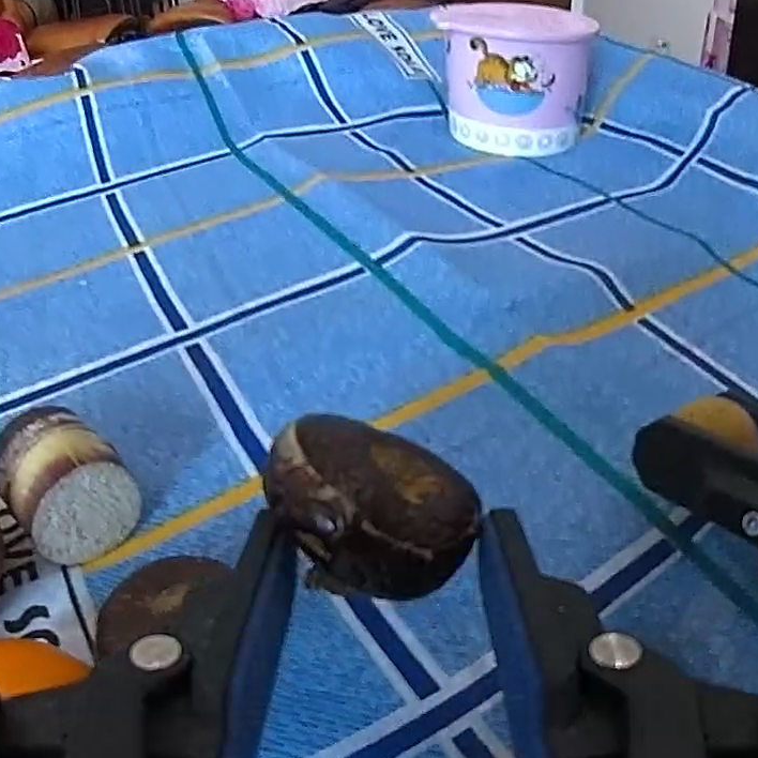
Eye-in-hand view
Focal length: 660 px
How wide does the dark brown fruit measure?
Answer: 3.7 centimeters.
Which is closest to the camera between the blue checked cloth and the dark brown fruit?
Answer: The dark brown fruit.
